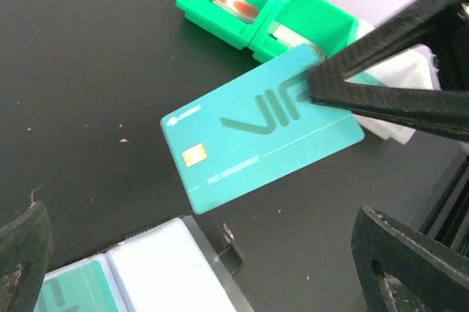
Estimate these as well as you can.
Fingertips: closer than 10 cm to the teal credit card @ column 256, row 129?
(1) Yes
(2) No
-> 1
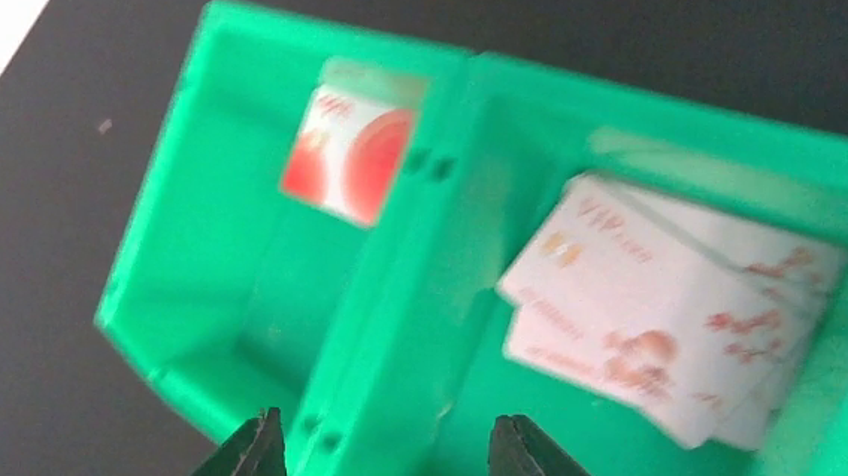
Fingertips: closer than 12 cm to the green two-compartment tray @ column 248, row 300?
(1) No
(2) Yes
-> 1
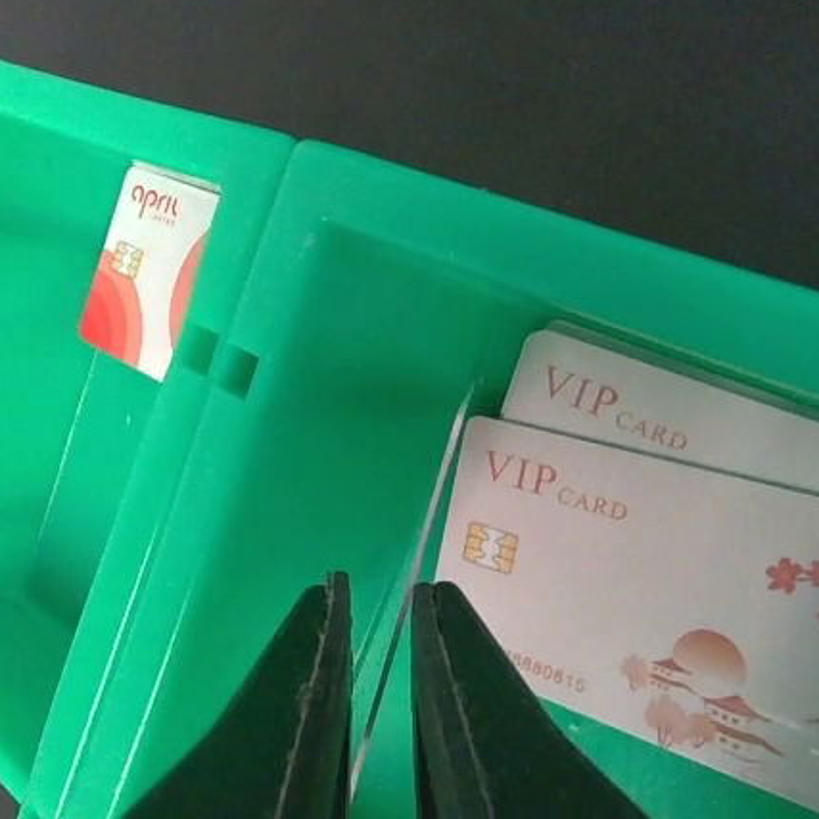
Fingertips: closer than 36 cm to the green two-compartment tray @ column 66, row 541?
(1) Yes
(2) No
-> 1
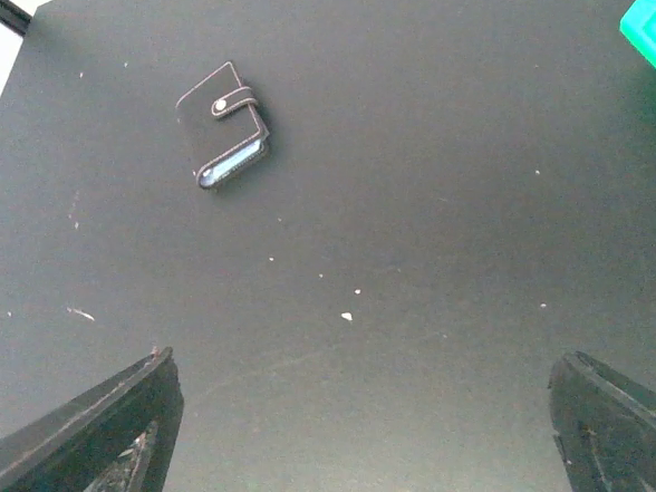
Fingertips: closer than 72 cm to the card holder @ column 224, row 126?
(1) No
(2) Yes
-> 2
